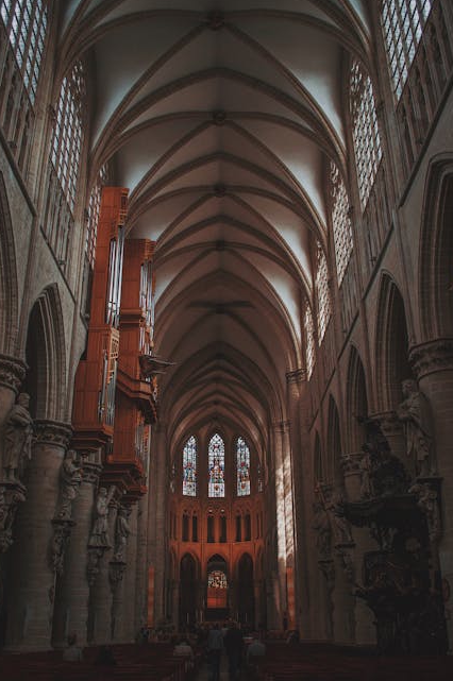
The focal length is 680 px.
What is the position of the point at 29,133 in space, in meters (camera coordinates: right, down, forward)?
(-4.84, -5.09, 16.72)

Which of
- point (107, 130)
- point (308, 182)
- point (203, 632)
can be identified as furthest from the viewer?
point (203, 632)

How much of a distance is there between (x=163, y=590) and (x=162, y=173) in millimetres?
27013

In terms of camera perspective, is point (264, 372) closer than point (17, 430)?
No

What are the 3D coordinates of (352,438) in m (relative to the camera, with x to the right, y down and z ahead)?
(4.13, 3.21, 22.23)

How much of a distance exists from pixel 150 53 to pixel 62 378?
37.9 feet

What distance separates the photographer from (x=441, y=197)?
13934mm

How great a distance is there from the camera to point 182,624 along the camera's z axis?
58673 mm

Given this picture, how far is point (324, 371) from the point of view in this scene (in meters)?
28.5

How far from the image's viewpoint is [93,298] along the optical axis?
69.8 feet

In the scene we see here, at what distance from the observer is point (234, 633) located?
21.1 metres

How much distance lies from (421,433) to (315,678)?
236 inches

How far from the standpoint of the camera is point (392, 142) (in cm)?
1676

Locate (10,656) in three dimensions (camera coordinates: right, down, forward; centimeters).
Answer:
(-442, 644, 1362)

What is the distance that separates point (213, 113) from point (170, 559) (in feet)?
142

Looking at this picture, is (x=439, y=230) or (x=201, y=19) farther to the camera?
(x=201, y=19)

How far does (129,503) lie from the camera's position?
27.3 meters

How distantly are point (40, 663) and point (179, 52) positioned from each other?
64.1 feet

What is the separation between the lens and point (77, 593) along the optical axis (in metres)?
20.1

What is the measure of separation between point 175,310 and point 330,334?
1302cm

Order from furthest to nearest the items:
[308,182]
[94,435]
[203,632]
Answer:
[203,632], [308,182], [94,435]

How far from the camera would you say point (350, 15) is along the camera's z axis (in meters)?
19.2

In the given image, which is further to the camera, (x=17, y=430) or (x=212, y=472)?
(x=212, y=472)
